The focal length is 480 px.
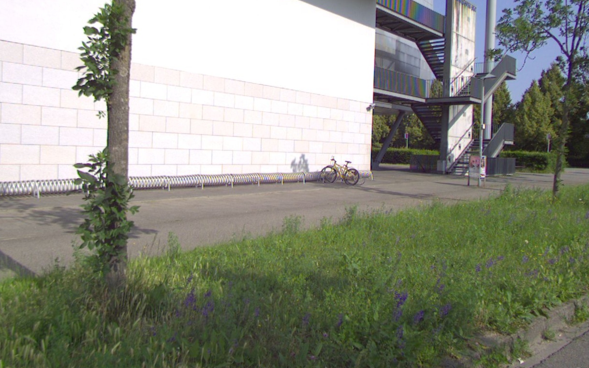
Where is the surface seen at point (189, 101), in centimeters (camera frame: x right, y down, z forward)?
(-326, -245, 1451)

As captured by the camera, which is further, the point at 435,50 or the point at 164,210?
the point at 435,50

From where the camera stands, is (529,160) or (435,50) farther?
(529,160)

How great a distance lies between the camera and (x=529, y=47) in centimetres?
1335

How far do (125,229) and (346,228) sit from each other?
3433 millimetres

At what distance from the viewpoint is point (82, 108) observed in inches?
467

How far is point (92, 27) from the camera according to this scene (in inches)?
130

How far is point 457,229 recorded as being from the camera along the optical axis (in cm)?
728

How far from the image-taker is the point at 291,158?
18464 millimetres

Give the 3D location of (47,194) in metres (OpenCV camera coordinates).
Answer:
(-5.96, 0.26, 11.09)

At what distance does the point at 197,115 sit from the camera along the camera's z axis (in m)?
14.8

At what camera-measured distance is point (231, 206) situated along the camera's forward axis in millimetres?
10710

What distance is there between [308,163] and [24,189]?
36.4 feet

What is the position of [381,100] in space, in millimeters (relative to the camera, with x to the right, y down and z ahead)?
(5450, -5068, 30806)

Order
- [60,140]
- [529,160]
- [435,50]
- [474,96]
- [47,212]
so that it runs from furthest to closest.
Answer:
[529,160], [435,50], [474,96], [60,140], [47,212]

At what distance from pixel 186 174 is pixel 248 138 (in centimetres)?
321

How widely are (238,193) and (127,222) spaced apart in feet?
17.3

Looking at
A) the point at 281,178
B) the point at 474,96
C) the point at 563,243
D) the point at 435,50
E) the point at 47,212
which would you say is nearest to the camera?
the point at 563,243

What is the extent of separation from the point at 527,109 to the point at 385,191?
54.3 meters

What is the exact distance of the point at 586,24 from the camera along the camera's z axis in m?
12.5

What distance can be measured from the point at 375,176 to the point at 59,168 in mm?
15089

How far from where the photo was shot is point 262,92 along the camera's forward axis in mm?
16985

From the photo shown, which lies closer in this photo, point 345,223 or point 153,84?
point 345,223
